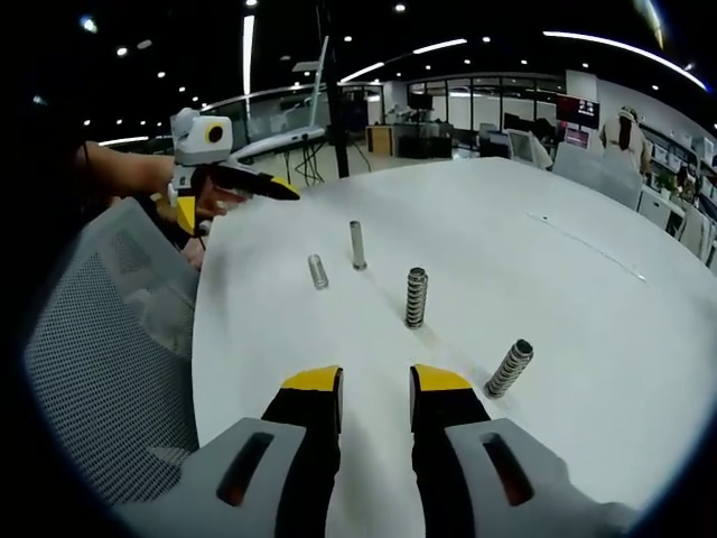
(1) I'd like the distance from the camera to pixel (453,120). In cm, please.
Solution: 492 centimetres
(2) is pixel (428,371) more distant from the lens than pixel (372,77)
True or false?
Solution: false
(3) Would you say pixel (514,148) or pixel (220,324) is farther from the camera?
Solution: pixel (514,148)
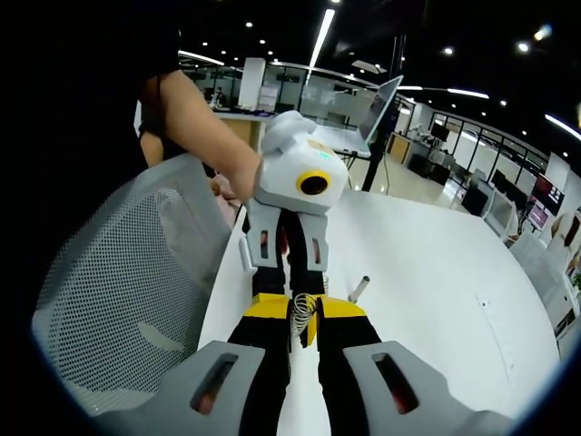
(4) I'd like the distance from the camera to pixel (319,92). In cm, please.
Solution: 463 centimetres
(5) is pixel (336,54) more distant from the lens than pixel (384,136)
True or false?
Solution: true
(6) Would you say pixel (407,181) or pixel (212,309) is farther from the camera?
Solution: pixel (407,181)
